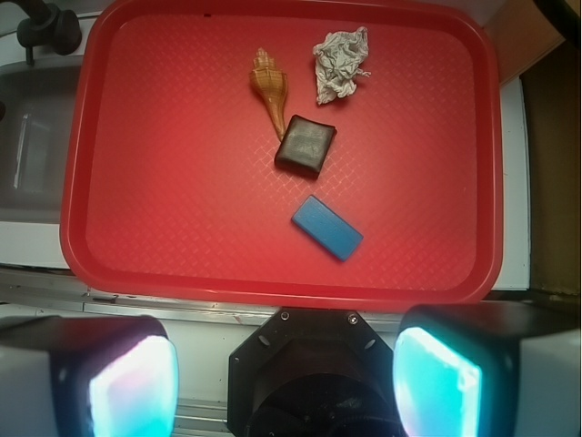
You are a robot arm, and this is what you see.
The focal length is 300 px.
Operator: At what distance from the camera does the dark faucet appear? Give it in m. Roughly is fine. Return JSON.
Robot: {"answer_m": 0.27}
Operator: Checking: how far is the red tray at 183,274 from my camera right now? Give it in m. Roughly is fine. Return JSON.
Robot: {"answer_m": 0.28}
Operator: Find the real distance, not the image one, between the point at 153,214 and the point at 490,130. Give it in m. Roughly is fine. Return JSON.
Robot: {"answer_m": 0.33}
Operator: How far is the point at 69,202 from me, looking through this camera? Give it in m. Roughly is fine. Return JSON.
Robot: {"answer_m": 0.27}
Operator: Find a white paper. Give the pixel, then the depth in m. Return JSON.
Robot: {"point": [341, 64], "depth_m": 0.26}
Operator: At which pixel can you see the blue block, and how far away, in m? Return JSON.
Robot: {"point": [327, 228], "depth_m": 0.27}
